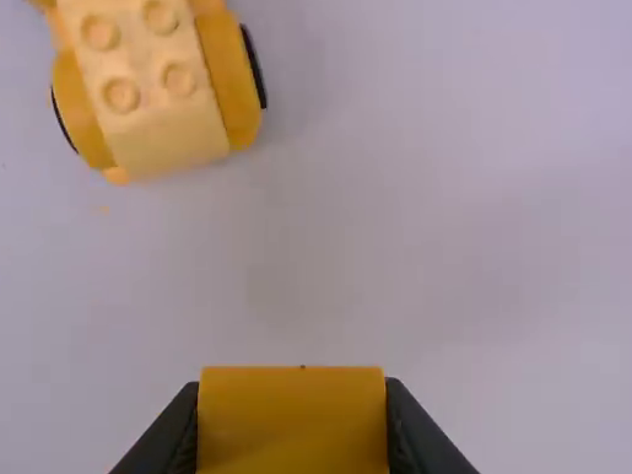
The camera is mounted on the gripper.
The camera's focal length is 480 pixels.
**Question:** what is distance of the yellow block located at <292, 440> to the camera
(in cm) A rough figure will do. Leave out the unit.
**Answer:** 8

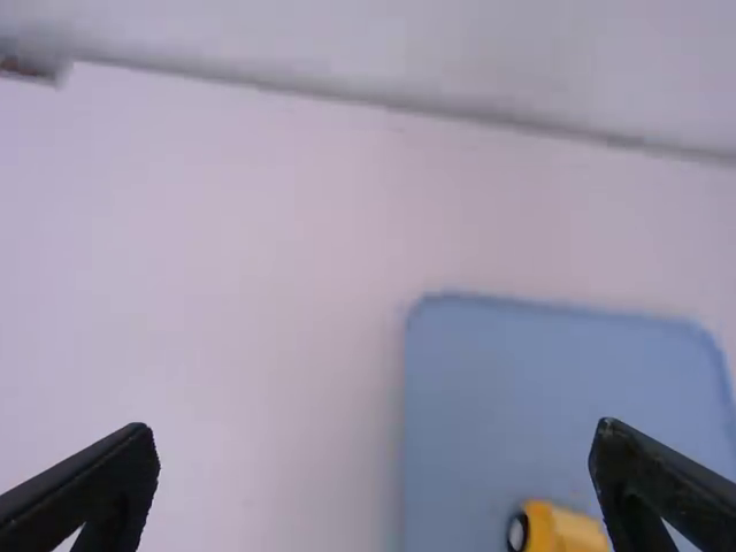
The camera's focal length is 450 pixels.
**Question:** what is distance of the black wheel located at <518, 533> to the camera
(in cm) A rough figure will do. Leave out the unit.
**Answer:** 31

